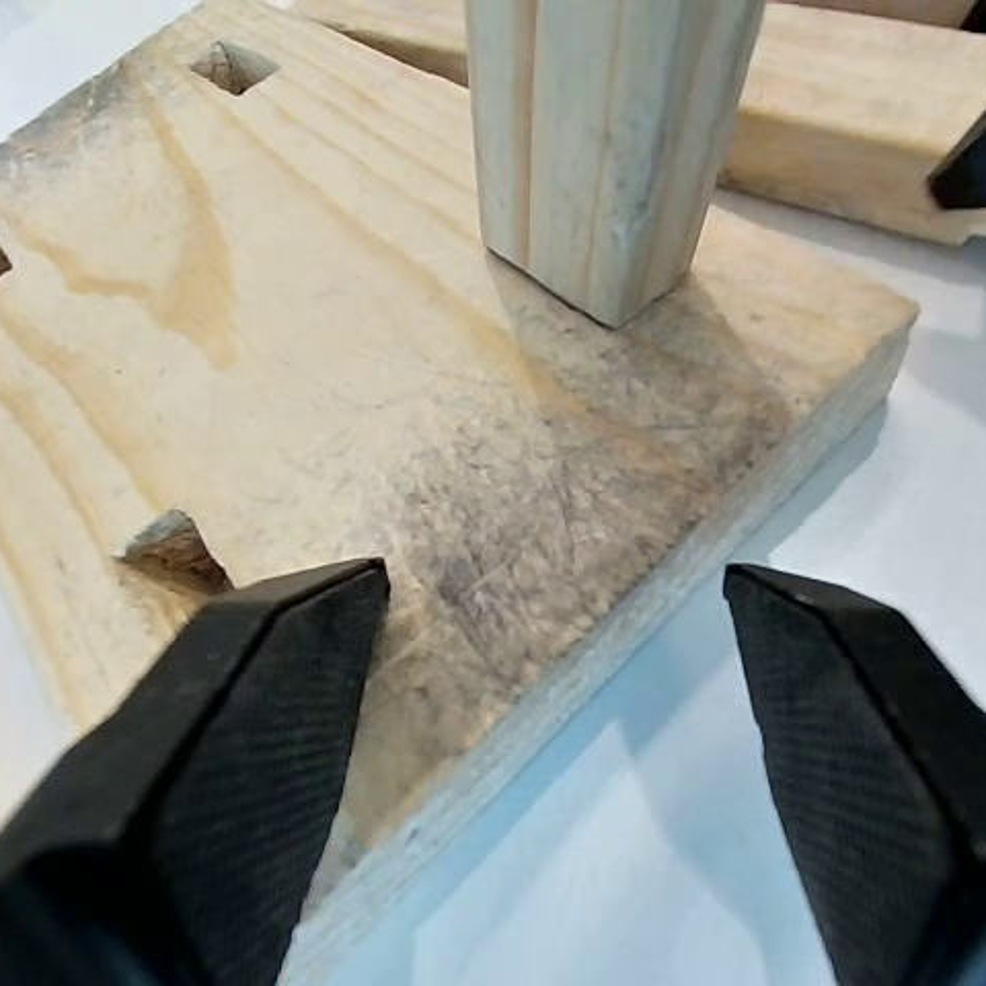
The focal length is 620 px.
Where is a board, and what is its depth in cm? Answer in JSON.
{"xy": [214, 298], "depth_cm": 13.4}
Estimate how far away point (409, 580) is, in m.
0.099
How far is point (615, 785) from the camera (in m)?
0.109
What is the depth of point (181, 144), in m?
0.168
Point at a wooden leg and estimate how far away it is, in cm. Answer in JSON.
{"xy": [602, 97], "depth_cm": 9.4}
